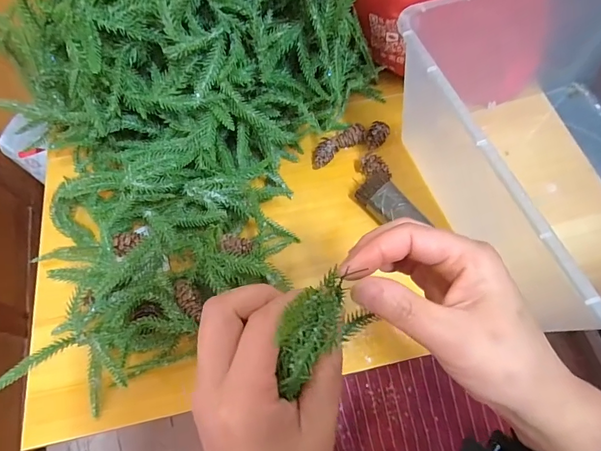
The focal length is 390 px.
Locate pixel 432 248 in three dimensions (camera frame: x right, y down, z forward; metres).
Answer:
(0.066, 0.011, 0.193)

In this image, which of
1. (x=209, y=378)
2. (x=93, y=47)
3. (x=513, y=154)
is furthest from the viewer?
(x=513, y=154)

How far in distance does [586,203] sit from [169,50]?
0.433m

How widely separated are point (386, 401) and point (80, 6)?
450 millimetres

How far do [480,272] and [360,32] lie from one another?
29.7 centimetres

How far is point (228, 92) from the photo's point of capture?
0.338 metres

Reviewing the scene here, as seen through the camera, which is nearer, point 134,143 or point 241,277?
point 241,277

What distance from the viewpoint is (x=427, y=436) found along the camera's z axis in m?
0.365

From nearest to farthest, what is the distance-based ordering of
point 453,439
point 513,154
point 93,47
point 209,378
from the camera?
point 209,378 → point 93,47 → point 453,439 → point 513,154

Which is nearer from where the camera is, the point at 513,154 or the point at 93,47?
the point at 93,47

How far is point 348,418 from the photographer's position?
0.380 metres

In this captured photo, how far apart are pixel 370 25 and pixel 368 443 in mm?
418

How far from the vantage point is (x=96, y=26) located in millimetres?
317

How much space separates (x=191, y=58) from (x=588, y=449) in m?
0.369

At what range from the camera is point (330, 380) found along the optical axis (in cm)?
18.0

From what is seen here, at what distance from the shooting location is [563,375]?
186 millimetres

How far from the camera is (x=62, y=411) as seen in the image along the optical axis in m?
0.335

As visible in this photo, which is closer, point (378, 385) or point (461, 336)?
point (461, 336)

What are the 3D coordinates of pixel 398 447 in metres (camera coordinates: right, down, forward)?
(0.093, 0.211, 0.369)

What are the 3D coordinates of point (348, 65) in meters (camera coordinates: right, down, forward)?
(0.052, -0.172, 0.416)

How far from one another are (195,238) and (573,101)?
47.4cm

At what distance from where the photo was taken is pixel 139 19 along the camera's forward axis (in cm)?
31.8

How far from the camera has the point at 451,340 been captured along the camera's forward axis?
176 millimetres
